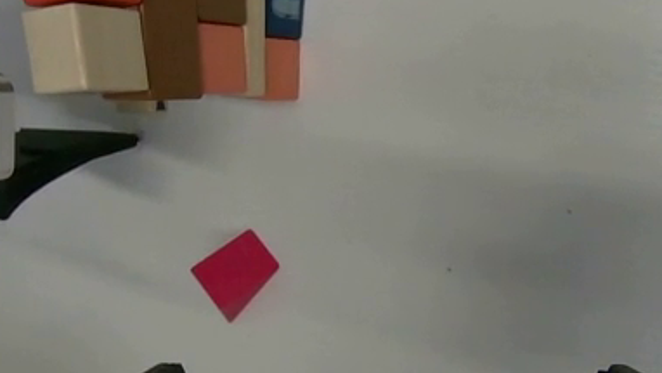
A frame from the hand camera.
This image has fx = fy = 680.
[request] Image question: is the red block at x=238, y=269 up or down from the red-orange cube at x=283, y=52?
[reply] down
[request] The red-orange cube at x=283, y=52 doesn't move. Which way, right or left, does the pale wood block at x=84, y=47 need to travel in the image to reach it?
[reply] right
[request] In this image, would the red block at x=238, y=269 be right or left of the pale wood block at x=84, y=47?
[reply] right
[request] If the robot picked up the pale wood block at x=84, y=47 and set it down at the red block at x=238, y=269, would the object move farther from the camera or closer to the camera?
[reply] farther
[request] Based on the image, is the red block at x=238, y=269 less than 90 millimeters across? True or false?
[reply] true
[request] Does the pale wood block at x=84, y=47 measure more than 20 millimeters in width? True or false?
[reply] true
